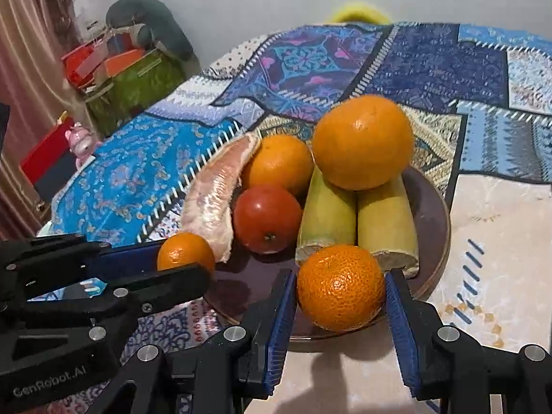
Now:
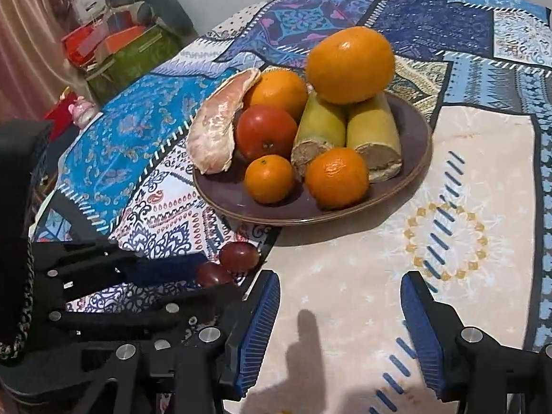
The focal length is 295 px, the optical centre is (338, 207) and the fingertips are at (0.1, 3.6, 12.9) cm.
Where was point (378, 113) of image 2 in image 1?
[394, 203]
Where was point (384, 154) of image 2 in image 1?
[401, 260]
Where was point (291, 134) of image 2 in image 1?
[295, 222]
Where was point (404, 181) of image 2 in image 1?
[422, 288]
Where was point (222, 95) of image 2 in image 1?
[218, 167]
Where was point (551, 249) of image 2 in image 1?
out of view
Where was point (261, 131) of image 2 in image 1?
[261, 221]
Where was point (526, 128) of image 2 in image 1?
[547, 204]
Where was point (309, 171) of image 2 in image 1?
[314, 285]
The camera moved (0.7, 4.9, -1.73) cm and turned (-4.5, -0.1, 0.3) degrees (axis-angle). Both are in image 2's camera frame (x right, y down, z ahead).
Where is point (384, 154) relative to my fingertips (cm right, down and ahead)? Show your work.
Same point in image 1: (401, 260)
Lens distortion: small
Corrected for the turn = (401, 260) rotated by (4.5, 0.1, -0.3) degrees = (401, 236)
Disparity in y = 236 - 154 = 82 px
Pixels from centre = 236 - 207 = 29 px
Depth = (focal length * move down - pixels from centre * move ahead) / disparity = (295 * 4.9 - 29 * (-1.73)) / 82 = (1445.5 - (-50.17)) / 82 = 1495.67 / 82 = 18.2 cm
Right of the camera: about 3.0 cm
Down from the camera: about -3.4 cm
Offset = (right, down, depth) - fingertips = (3.0, -3.4, 18.2) - (0.1, 3.6, 12.9) = (2.9, -7.0, 5.3) cm
Between the fingers? no
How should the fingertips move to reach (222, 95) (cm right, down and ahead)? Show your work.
Same point in image 1: (218, 167)
Lens distortion: too large to triangulate
Depth: about 22.5 cm
Right of the camera: about -9.8 cm
Down from the camera: about -9.6 cm
Offset = (right, down, depth) - fingertips = (-9.8, -9.6, 22.5) - (0.1, 3.6, 12.9) = (-9.9, -13.2, 9.6) cm
Between the fingers? no
